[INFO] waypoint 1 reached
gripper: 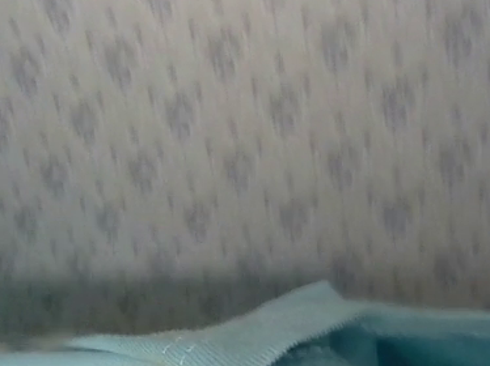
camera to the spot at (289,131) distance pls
~55.4 centimetres
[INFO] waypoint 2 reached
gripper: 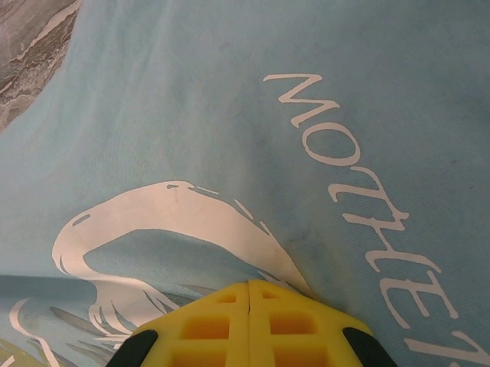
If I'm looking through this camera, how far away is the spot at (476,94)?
~7.3 centimetres
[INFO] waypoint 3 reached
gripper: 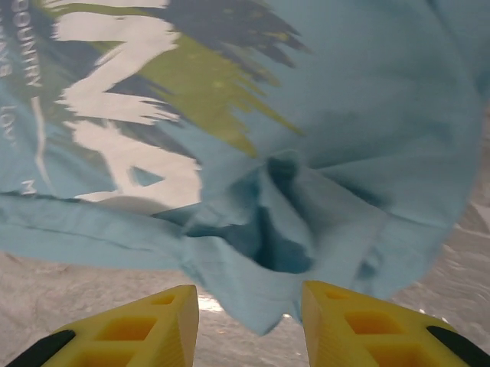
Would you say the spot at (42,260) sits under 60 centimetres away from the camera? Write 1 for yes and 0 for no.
1
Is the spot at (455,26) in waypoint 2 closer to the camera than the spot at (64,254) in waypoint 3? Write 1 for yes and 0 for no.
1
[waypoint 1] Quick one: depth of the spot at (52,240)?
~66.6 centimetres
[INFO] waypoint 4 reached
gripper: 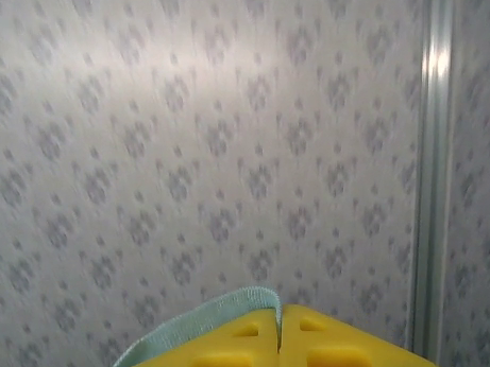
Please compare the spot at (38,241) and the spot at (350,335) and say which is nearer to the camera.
The spot at (350,335)
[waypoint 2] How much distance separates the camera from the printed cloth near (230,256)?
~9.7 centimetres
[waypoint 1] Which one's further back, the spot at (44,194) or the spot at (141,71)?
The spot at (44,194)
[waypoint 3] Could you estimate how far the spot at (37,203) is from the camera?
~24.5 centimetres
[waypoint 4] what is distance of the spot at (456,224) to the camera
~56.2 centimetres
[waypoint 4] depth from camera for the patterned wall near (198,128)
~59.4 centimetres
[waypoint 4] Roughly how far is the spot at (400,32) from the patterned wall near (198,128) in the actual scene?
~32.2 centimetres
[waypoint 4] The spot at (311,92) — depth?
~58.9 centimetres
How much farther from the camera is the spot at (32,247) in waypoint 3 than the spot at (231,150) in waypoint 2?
13.9 centimetres
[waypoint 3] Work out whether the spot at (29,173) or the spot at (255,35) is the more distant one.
The spot at (29,173)
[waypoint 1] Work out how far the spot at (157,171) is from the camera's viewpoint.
~59.9 centimetres
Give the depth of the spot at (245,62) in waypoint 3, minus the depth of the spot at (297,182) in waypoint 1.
-38.5 centimetres
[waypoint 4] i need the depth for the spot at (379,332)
~66.1 centimetres
